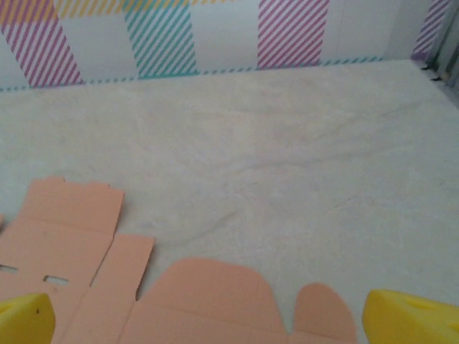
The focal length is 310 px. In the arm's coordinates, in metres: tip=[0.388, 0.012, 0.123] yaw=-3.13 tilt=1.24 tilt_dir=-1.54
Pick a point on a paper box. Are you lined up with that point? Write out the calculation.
Paper box: at (190, 316)
Where the gripper would land if lowered vertically: below the picture
Gap right in the picture ≈ -0.019 m
Gap up in the picture ≈ 0.044 m
Picture right, in the arm's axes = (cos(yaw), sin(yaw)) = (cos(-3.13), sin(-3.13)) = (-1.000, -0.012)
Picture up, in the arm's axes = (-sin(yaw), cos(yaw)) = (0.012, -1.000)
Move = gap right × picture right + gap up × picture up = -0.019 × (-1.000, -0.012) + 0.044 × (0.012, -1.000) = (0.020, -0.044) m
New position = tip + move = (0.388, 0.012) + (0.020, -0.044) = (0.408, -0.032) m
Length of the move = √(0.020² + (-0.044)²) = 0.048 m
Lined up (within 0.02 m)? 0.048 ≥ 0.02, so no
